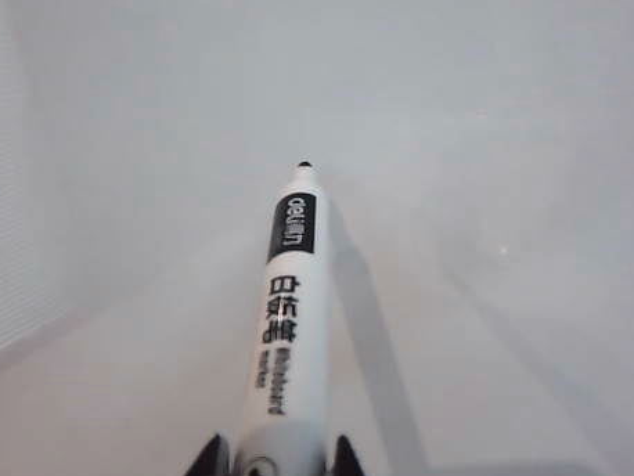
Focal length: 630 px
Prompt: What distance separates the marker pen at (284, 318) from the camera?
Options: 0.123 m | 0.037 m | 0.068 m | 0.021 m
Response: 0.123 m

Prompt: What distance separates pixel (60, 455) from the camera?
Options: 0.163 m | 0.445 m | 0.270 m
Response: 0.445 m

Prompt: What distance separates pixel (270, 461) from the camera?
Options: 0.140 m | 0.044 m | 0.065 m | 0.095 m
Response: 0.095 m

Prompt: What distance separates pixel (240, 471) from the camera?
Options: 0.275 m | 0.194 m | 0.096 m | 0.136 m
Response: 0.096 m

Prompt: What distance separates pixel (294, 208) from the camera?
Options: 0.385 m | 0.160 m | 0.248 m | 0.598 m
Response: 0.160 m

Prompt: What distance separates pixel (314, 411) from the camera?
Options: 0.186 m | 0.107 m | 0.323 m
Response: 0.107 m

